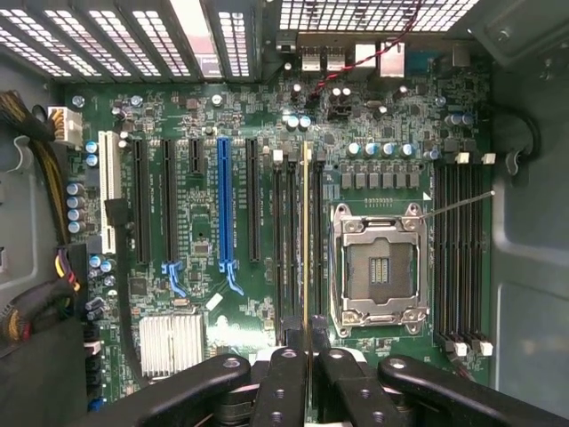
Operator: From the camera's point of view, how much farther is pixel (350, 140) than pixel (271, 379) (cm)? No need to be exact. Digits only.
Robot: 17
Operator: From the camera's point of view, how much farther is pixel (159, 81) than pixel (16, 77) (cm)? No need to be exact. Digits only.
Robot: 4
Operator: Let me know the depth of pixel (87, 273). In cm, please. No need to be exact. Digits only.
Robot: 26
